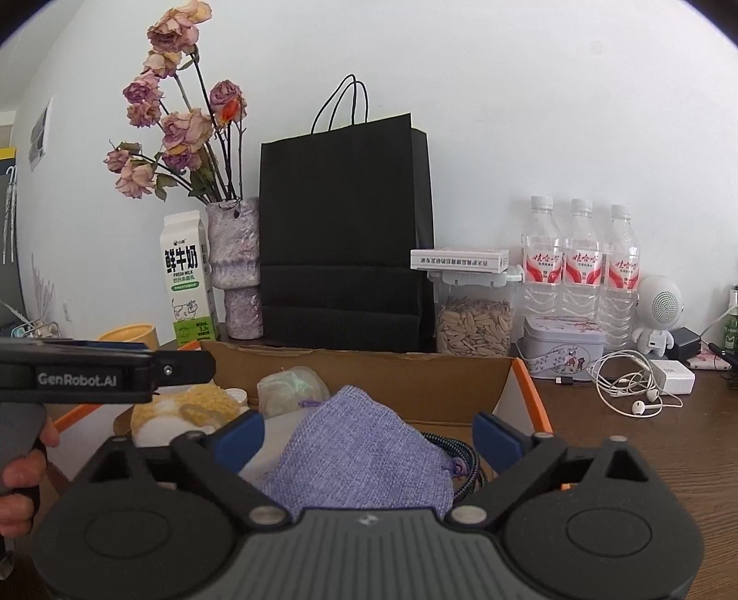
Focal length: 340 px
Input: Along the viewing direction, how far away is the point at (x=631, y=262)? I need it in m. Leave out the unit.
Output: 0.370
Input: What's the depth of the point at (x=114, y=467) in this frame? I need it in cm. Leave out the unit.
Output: 6.6
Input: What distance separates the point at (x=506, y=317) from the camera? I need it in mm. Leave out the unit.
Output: 396
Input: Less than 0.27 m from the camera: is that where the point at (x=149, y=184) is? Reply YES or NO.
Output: NO.
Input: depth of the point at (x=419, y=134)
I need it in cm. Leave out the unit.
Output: 40.5
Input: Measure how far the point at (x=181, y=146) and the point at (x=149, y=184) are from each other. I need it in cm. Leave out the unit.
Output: 11.4
